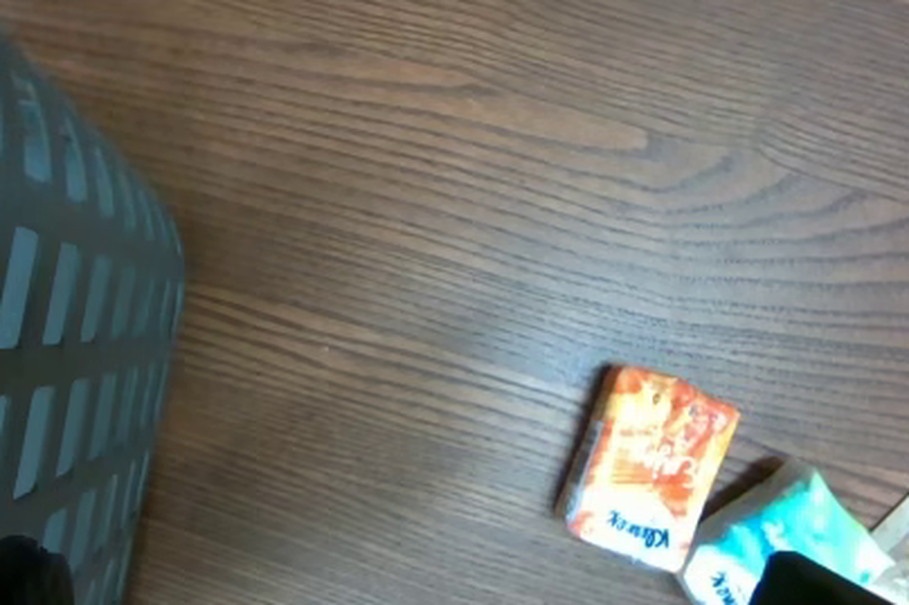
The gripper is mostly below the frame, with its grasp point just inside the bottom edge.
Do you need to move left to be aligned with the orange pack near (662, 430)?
no

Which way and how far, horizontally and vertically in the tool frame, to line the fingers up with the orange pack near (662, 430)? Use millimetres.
It's 109 millimetres to the right and 103 millimetres down.

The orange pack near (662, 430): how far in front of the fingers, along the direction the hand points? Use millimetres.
I'd say 185 millimetres.

